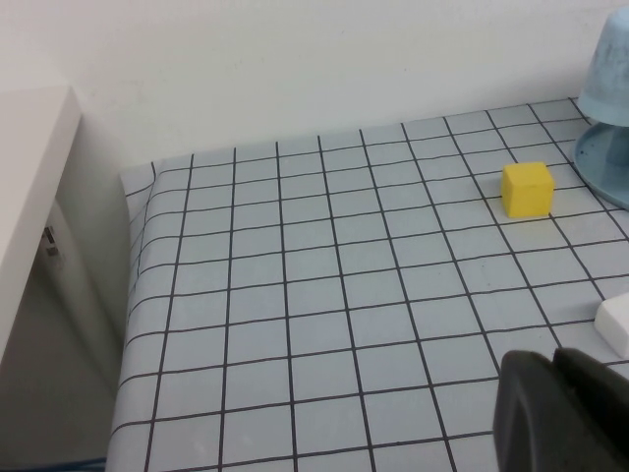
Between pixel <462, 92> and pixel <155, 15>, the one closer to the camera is pixel <155, 15>.
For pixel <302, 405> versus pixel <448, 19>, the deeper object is pixel <448, 19>.
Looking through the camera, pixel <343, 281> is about 53.7 cm away.
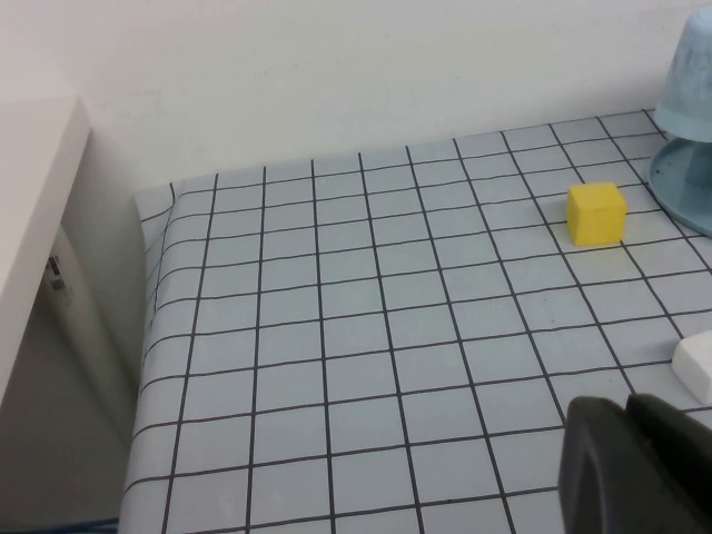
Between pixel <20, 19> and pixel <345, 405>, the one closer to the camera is pixel <345, 405>.
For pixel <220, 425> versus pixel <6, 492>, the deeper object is pixel <6, 492>.
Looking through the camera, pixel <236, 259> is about 61.6 cm away.
